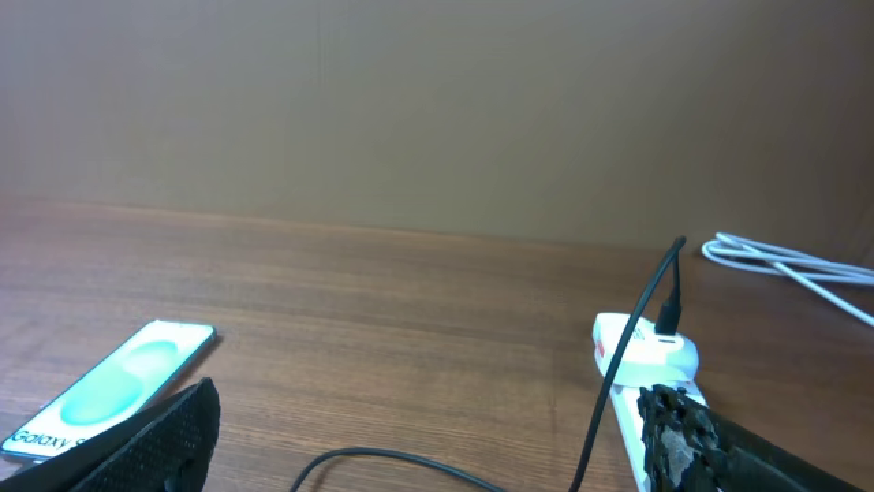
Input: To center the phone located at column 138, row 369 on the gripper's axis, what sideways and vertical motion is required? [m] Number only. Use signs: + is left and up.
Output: [+0.237, -0.165]
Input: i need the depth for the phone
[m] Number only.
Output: 0.351
